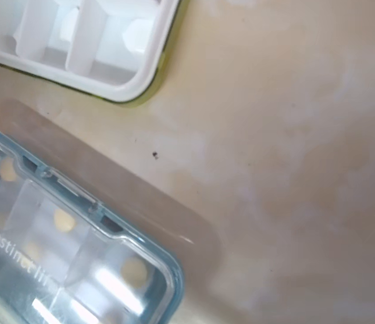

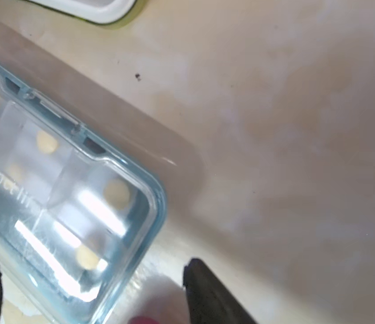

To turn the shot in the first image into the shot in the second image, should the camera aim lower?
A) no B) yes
B
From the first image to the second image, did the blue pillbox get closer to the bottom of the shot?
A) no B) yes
A
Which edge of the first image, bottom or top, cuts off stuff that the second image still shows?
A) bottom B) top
A
